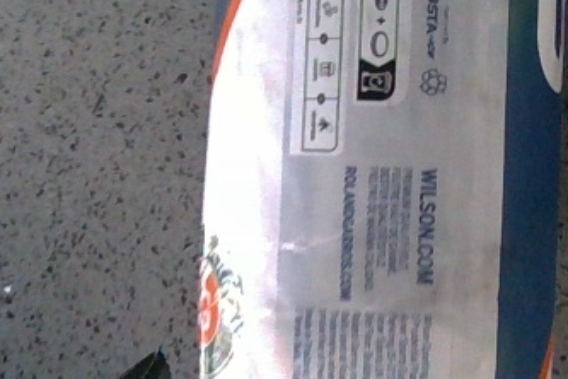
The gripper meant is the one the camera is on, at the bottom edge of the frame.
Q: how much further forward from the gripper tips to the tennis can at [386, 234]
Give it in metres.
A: Depth-wise, along the approach, the tennis can at [386, 234] lies in front of the fingers by 0.013 m.
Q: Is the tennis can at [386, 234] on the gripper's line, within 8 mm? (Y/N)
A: N
